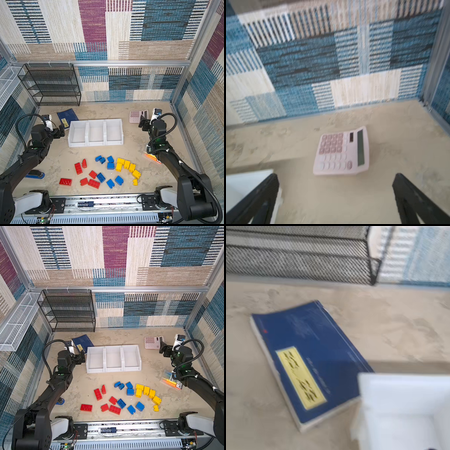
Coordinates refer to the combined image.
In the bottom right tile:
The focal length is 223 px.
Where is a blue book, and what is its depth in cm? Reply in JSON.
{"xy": [312, 356], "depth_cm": 31.7}
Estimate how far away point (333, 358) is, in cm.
31.8
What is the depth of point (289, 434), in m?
0.263
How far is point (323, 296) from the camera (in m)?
0.419
